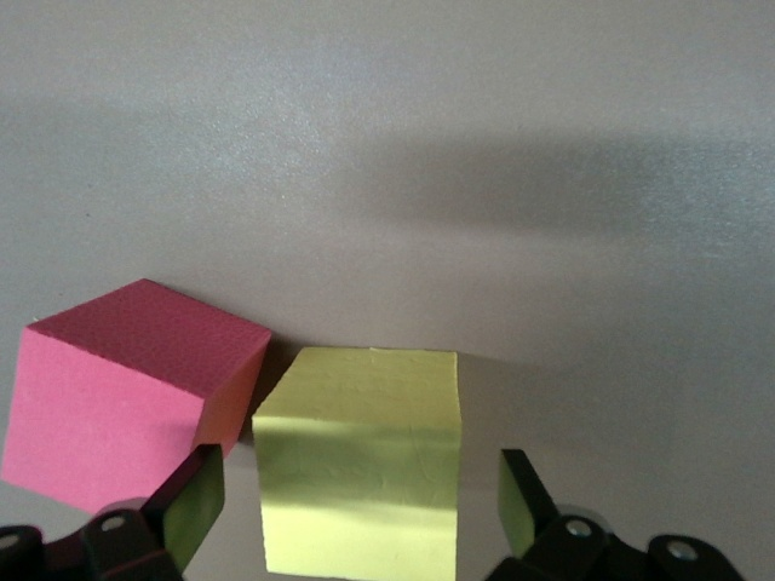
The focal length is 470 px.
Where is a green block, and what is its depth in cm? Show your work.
Position in the image: (356, 430)
Endpoints: (258, 461), (458, 466)
Apparent size = sqrt((458 - 258)^2 + (466 - 461)^2) = 200 px
True size: about 6.1 cm
Distance = focal length * true size / apparent size = 470 * 6.1 / 200 = 14.3 cm
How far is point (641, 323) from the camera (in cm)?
18.2
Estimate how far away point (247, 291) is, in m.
0.193
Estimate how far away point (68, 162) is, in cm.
18.5
